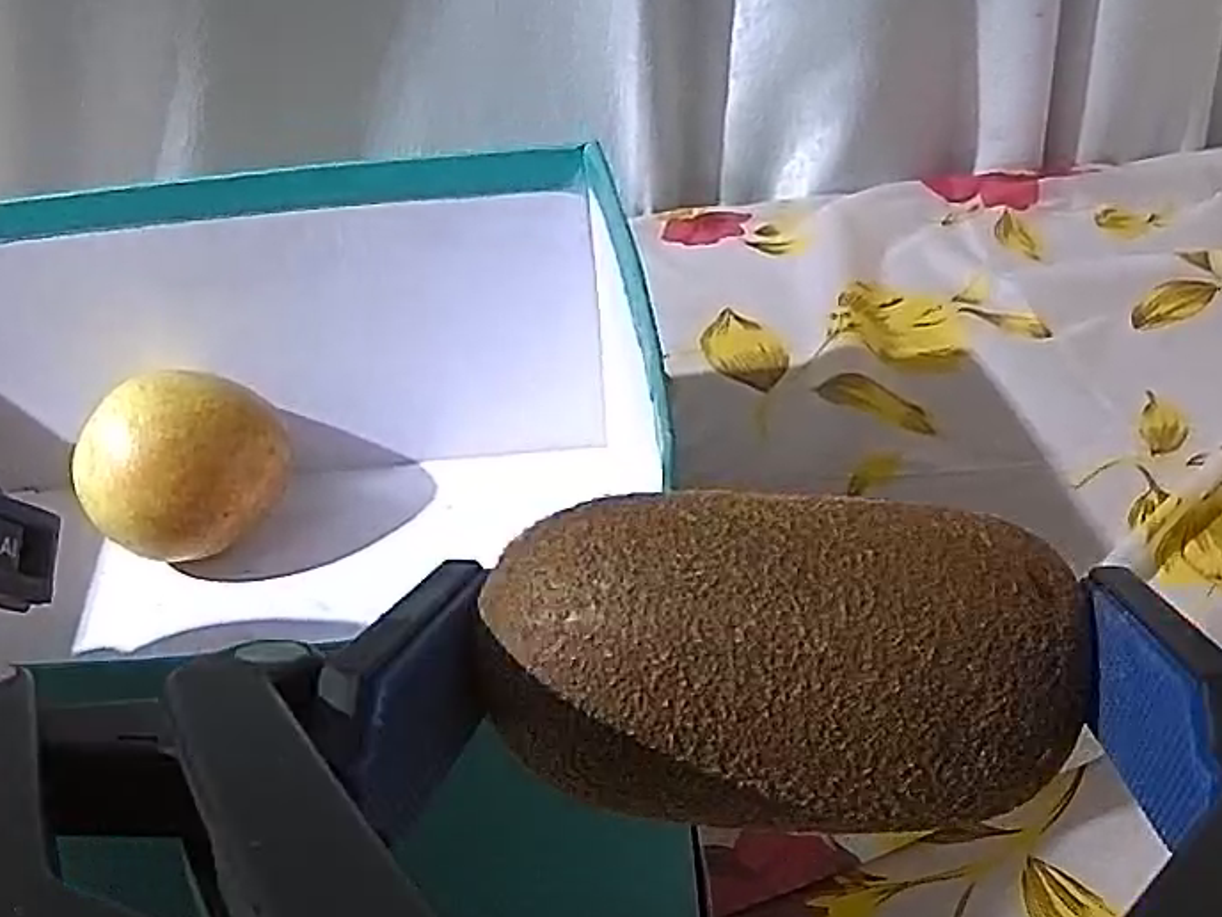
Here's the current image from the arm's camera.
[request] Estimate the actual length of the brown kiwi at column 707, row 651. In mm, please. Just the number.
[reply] 59
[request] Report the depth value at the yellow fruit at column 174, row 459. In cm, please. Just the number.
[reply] 35.9
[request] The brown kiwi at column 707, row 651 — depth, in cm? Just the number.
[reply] 11.9
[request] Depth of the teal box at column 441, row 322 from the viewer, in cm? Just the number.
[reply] 40.8
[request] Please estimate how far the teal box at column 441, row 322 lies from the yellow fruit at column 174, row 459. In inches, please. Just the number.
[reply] 3.7
